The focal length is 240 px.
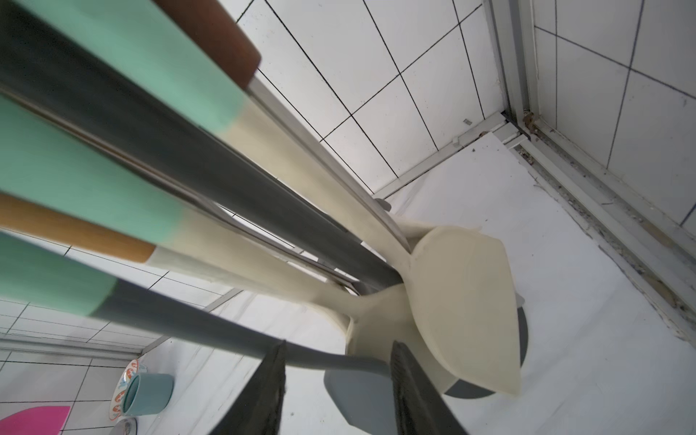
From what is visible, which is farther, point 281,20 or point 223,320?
point 281,20

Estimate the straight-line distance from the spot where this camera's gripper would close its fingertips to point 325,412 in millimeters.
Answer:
296

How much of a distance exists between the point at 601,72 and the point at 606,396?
0.257m

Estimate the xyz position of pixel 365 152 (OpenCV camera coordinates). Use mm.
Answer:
(42, -96, 383)

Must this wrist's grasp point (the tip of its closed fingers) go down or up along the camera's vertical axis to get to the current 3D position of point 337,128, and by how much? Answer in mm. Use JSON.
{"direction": "up", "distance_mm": 169}

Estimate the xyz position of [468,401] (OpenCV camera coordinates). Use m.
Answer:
(0.127, 0.167, 0.237)

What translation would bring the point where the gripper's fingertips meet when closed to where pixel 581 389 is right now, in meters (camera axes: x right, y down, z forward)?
(0.198, 0.080, 0.103)

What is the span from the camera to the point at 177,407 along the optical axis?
52.7 centimetres

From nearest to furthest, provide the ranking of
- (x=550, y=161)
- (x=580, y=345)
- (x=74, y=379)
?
(x=580, y=345) → (x=550, y=161) → (x=74, y=379)

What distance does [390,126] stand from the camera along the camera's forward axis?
1.174 ft

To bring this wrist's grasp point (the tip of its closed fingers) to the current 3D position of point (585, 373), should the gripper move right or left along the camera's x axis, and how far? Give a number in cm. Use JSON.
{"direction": "right", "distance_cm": 20.4}

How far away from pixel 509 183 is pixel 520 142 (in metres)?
0.070

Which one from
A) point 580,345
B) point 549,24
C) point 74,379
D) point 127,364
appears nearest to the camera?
point 580,345

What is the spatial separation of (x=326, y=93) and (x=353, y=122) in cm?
5.5

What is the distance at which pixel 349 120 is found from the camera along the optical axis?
342 millimetres

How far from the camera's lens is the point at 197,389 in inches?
20.03

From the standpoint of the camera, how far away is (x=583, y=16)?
208 millimetres

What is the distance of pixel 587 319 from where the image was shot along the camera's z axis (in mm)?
212

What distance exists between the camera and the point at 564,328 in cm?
21.9

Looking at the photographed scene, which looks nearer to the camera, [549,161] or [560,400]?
[560,400]

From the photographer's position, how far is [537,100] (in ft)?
1.079

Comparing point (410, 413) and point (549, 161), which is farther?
point (549, 161)

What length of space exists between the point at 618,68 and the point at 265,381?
1.088 ft

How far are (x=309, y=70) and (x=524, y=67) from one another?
26.5 centimetres

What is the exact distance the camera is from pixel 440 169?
0.368 m

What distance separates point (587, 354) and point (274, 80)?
1.302 feet

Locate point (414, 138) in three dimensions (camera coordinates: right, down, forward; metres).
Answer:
(0.118, -0.114, 0.377)
